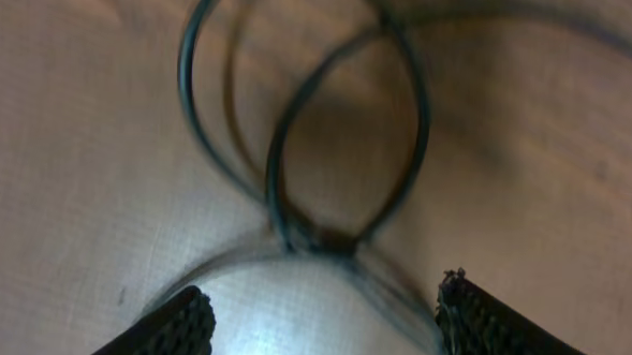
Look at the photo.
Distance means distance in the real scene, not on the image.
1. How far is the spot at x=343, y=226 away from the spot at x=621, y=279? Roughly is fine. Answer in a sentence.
Between the spot at x=343, y=226 and the spot at x=621, y=279, the distance is 5 in.
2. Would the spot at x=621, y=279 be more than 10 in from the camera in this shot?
no
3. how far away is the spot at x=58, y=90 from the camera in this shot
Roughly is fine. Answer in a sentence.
Seen from the camera, the spot at x=58, y=90 lies at a depth of 6 in.
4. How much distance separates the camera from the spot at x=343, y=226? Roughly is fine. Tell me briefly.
The spot at x=343, y=226 is at a depth of 6 in.
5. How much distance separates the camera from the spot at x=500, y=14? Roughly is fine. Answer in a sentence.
From the viewpoint of this photo, the spot at x=500, y=14 is 6 in away.
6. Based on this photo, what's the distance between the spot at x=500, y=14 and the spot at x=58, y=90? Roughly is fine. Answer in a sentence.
The vector from the spot at x=500, y=14 to the spot at x=58, y=90 has a length of 7 in.
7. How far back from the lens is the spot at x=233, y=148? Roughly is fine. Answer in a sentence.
From where the picture was taken, the spot at x=233, y=148 is about 6 in away.
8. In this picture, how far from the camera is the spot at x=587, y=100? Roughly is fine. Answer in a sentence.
Measured from the camera, the spot at x=587, y=100 is 6 in away.
